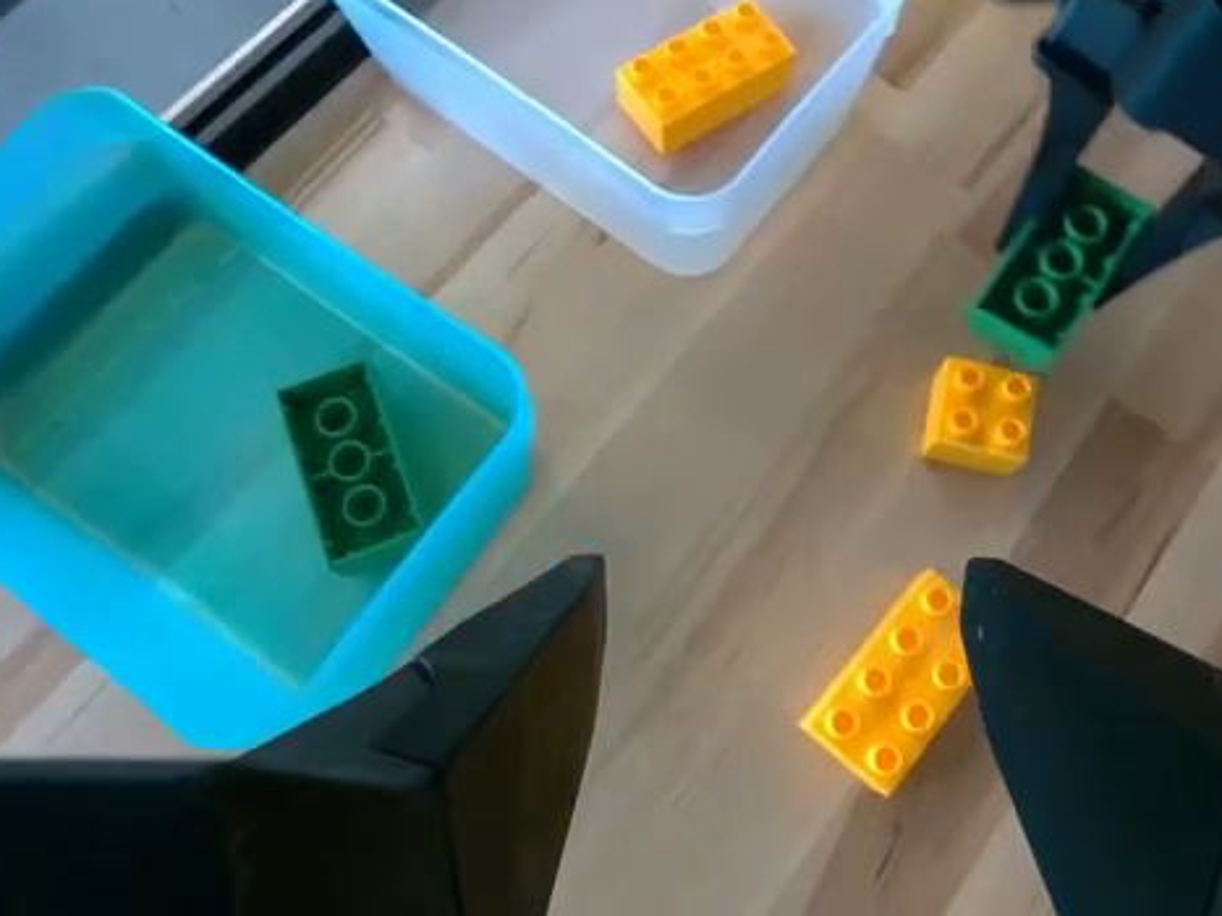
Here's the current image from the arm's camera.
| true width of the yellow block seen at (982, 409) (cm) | 3.4 |
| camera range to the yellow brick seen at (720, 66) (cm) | 32.5 |
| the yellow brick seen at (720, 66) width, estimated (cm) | 3.5 |
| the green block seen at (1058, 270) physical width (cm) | 3.3 |
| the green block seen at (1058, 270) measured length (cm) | 6.6 |
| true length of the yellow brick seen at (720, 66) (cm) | 6.6 |
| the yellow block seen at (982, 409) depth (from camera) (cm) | 29.1 |
